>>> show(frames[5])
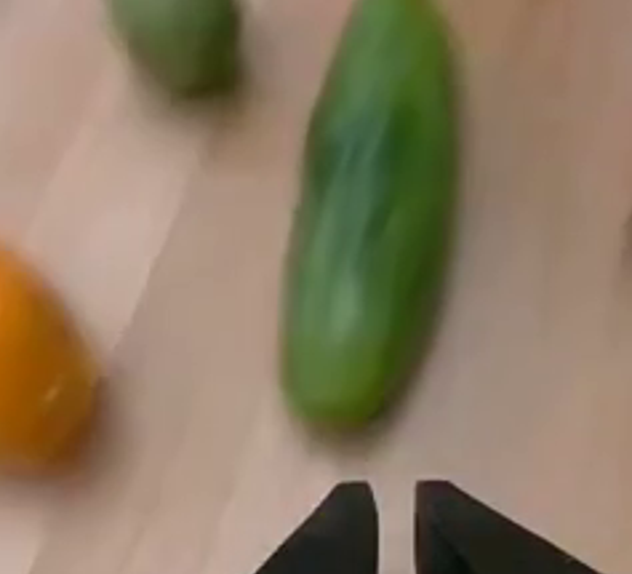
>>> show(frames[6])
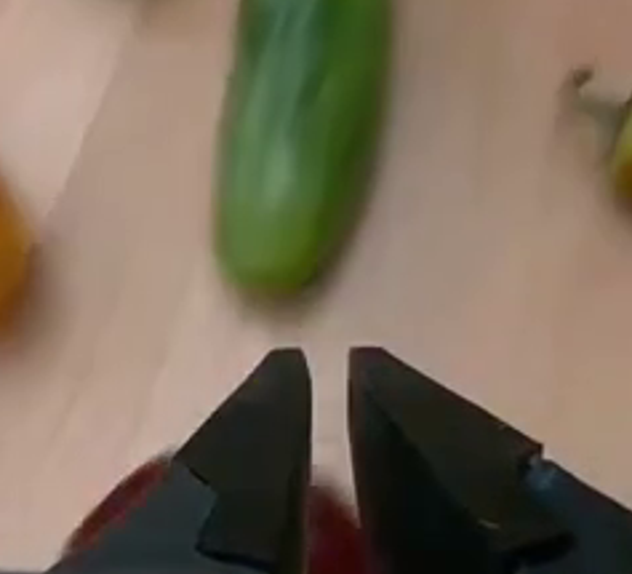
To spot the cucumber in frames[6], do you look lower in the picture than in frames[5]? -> no
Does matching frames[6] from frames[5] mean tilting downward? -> yes
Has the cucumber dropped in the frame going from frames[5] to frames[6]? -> no
